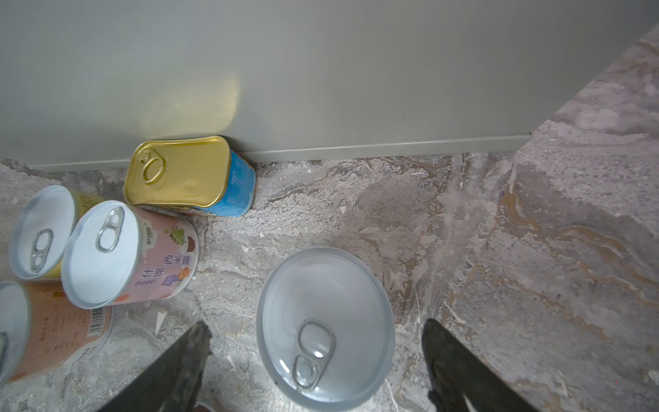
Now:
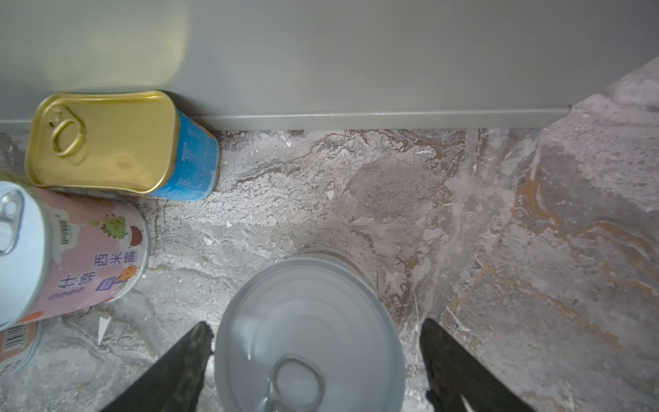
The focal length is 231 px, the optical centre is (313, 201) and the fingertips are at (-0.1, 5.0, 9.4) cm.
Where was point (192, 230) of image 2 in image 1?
[233, 240]
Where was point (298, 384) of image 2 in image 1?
[316, 340]
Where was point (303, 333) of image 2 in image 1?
[320, 303]
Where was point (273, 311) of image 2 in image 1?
[296, 291]
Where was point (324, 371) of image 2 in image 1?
[336, 331]
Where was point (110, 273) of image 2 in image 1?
[172, 271]
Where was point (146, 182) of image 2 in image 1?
[205, 200]
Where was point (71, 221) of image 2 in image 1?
[152, 228]
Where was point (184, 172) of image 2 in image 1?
[232, 192]
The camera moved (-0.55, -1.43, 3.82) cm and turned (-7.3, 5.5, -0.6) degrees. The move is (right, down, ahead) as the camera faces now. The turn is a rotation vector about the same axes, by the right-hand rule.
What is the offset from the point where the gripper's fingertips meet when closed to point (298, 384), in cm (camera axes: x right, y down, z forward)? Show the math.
Match in image 1: (316, 340)
Lens distortion: small
Corrected for the turn = (316, 340) rotated by (7.3, -5.5, 0.6) degrees = (293, 303)
Parallax in y = 303 - 384 = -81 px
Pixels from centre = 303 - 201 = 102 px
Depth = (focal length * move down - pixels from centre * move ahead) / parallax = (231 * (-1.43) - 102 * 3.82) / (-81) = (-330.33 - 389.64) / (-81) = -719.97 / (-81) = 8.9 cm
Right of the camera ~ -0.6 cm
Down from the camera ~ 6.6 cm
From the fingertips = (right, down, depth) - fingertips = (-0.6, 6.6, 8.9) - (-0.1, 5.0, 9.4) = (-0.5, 1.6, -0.5) cm
Between the fingers? maybe
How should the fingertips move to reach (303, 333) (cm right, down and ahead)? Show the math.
Match in image 1: (320, 303)
Lens distortion: small
Corrected for the turn = (320, 303) rotated by (7.3, -5.5, 0.6) degrees = (297, 270)
Parallax in y = 270 - 333 = -63 px
Pixels from centre = 270 - 201 = 69 px
Depth = (focal length * move down - pixels from centre * move ahead) / parallax = (231 * (-1.43) - 69 * 3.82) / (-63) = (-330.33 - 263.58) / (-63) = -593.91 / (-63) = 9.4 cm
Right of the camera ~ -0.4 cm
Down from the camera ~ 5.1 cm
From the fingertips = (right, down, depth) - fingertips = (-0.4, 5.1, 9.4) - (-0.1, 5.0, 9.4) = (-0.3, 0.1, 0.0) cm
Between the fingers? yes
